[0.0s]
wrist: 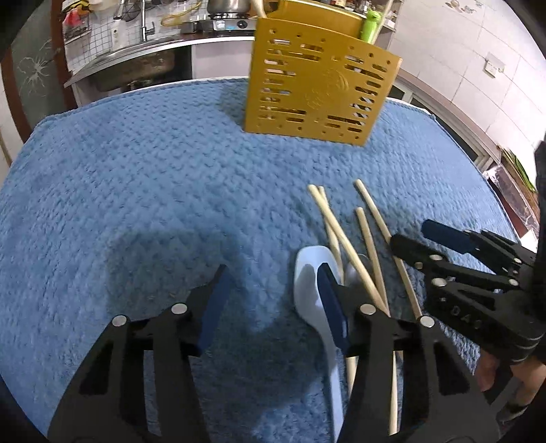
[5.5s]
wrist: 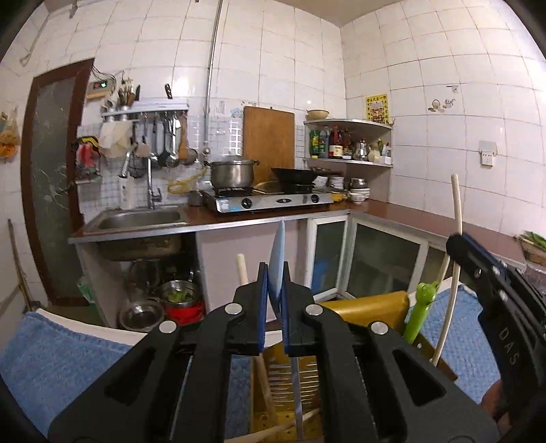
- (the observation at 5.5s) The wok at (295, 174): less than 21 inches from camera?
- Nope.
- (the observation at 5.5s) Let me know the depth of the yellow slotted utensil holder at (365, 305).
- 5.4 inches.
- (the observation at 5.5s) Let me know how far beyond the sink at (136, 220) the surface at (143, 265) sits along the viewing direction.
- 11.3 inches.
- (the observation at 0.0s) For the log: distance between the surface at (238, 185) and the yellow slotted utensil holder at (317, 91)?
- 5.0 inches.
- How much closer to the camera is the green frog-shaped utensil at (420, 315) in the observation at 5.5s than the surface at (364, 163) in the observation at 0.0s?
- 4.0 inches.
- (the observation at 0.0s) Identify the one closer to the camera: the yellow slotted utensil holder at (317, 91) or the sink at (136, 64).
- The yellow slotted utensil holder.
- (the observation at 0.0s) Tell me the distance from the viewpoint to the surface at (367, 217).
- 7.0 inches.
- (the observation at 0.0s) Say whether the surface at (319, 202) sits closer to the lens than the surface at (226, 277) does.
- Nope.
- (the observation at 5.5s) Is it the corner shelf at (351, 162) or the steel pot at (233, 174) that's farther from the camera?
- The corner shelf.
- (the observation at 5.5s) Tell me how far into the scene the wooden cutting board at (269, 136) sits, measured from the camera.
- 59.6 inches.
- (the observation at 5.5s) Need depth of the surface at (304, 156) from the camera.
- 68.0 inches.
